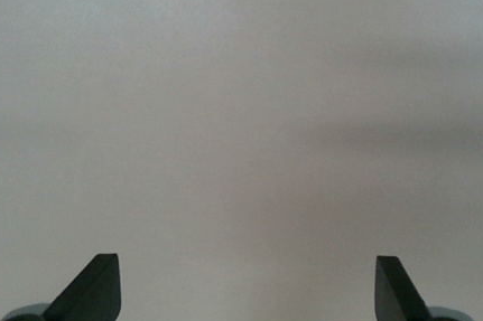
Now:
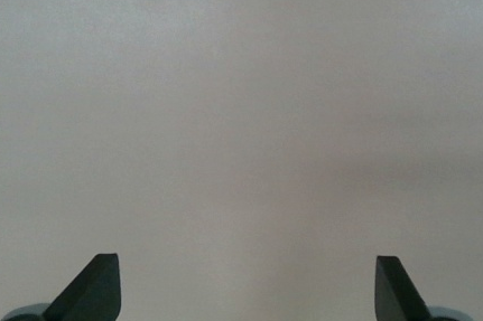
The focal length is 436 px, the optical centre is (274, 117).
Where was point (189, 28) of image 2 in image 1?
[186, 65]
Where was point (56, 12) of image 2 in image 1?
[33, 37]
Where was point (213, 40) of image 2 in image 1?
[213, 81]
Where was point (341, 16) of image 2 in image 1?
[362, 62]
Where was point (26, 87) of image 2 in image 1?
out of view
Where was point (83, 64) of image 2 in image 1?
[63, 97]
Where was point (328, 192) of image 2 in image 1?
[332, 253]
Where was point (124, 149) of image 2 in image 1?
[108, 193]
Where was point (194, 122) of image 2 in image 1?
[187, 169]
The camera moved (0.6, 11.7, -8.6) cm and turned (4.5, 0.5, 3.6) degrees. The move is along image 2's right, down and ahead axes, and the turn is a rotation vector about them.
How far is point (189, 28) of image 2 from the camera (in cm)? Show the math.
Match in image 1: (186, 65)
Lens distortion: small
Corrected for the turn = (186, 65) rotated by (-4.5, -0.5, -3.6) degrees = (181, 105)
Shift in y = 105 − 28 = 77 px
Pixels from centre = 105 − 117 = -12 px
Depth = (focal length × move down − pixels from centre × move ahead) / shift = (436 × 11.7 − (-12) × (-8.6)) / 77 = (5101.2 − 103.2) / 77 = 4998 / 77 = 64.9 cm
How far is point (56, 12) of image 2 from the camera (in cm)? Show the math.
Match in image 1: (33, 37)
Lens distortion: small
Corrected for the turn = (33, 37) rotated by (-4.5, -0.5, -3.6) degrees = (27, 87)
Shift in y = 87 − 12 = 75 px
Pixels from centre = 87 − 117 = -30 px
Depth = (focal length × move down − pixels from centre × move ahead) / shift = (436 × 11.7 − (-30) × (-8.6)) / 75 = (5101.2 − 258) / 75 = 4843.2 / 75 = 64.6 cm
